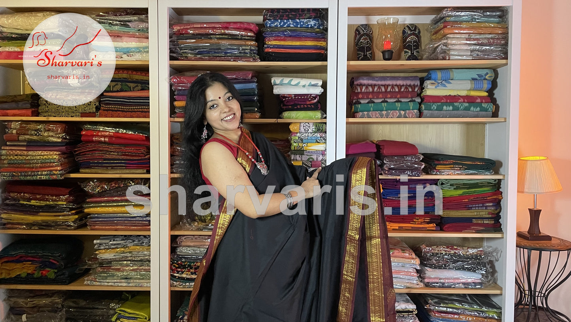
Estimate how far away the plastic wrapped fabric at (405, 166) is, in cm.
250.0
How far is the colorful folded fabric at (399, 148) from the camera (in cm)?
248.8
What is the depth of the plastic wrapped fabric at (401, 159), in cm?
250.4
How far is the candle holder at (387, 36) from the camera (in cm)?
247.3
